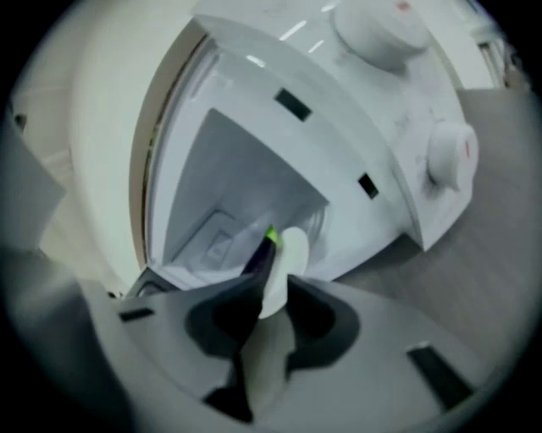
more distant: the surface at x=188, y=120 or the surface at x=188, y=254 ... surface at x=188, y=254
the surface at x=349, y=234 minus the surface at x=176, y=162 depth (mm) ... 38
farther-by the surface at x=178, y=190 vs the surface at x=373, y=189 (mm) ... 23
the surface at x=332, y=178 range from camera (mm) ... 83
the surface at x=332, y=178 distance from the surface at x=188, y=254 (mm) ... 308
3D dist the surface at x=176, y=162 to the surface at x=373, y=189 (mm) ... 158
